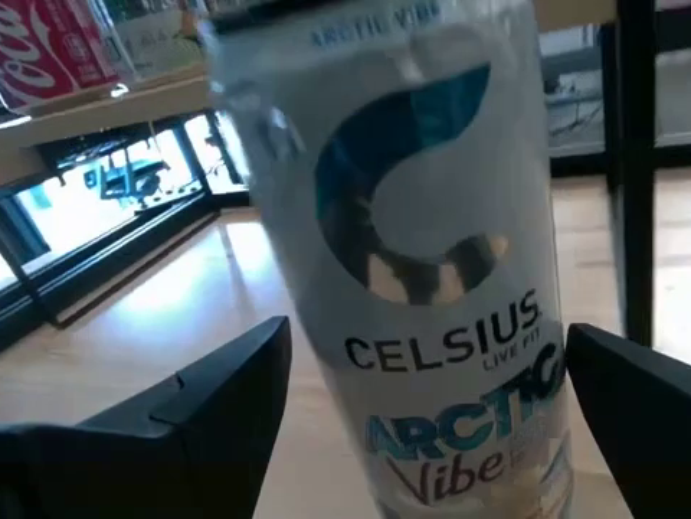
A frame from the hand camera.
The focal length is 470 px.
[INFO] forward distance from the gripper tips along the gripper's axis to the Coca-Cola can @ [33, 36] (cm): 19
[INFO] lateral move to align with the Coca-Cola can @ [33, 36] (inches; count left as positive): 8
